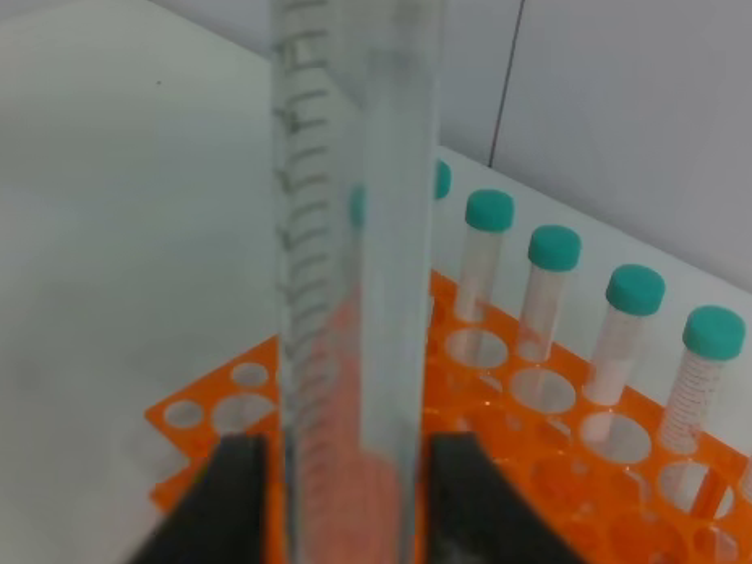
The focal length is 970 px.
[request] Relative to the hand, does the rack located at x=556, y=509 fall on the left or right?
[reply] Right
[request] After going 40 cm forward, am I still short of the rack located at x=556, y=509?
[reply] No
